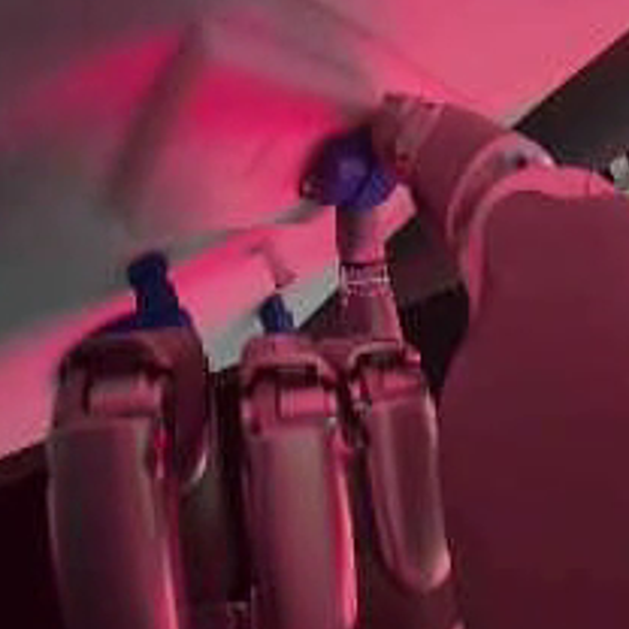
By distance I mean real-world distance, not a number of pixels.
measured distance the point at 291,216 to the point at 122,158	2.5 inches
the point at 92,300 depth value	5.4 inches
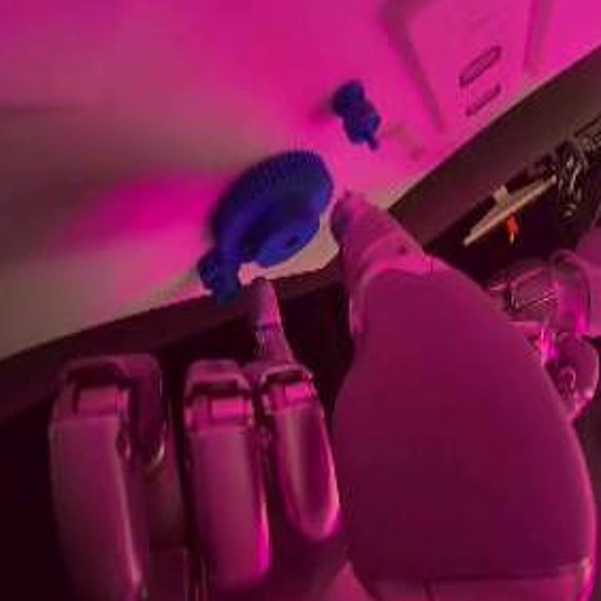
measured distance the gear at pixel 275,207 to the point at 252,71	2.1 inches
the gear at pixel 275,207 depth value	4.8 inches
